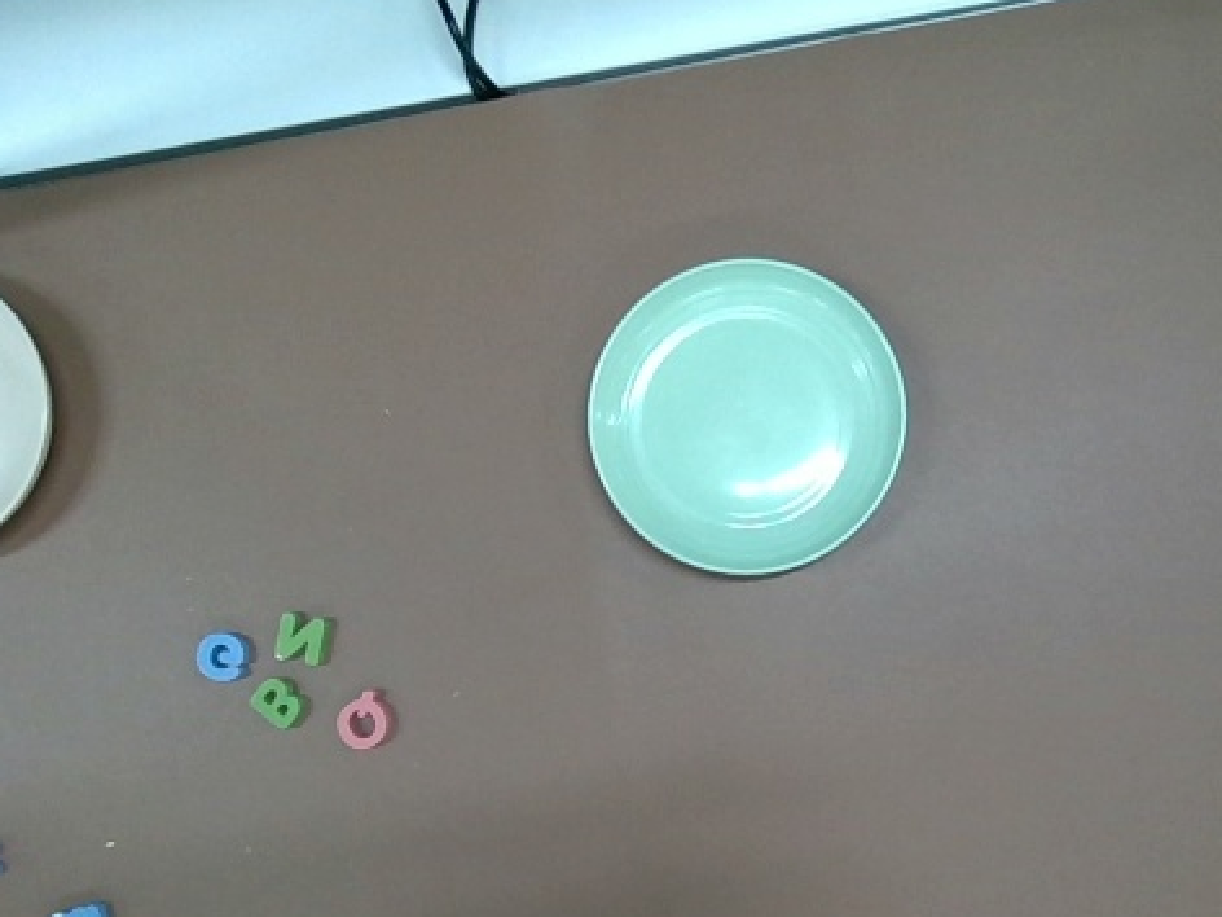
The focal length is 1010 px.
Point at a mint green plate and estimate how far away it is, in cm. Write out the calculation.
Position in the image: (746, 415)
Edge pixels: (586, 418), (907, 418)
Span in the image = 907 - 586 = 321 px
Real span ≈ 20.0 cm
Depth = focal length × real span / span in the image = 1010 × 20.0 / 321 = 62.9 cm
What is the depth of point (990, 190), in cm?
64.3
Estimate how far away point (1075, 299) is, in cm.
63.9
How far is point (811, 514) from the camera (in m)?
0.631
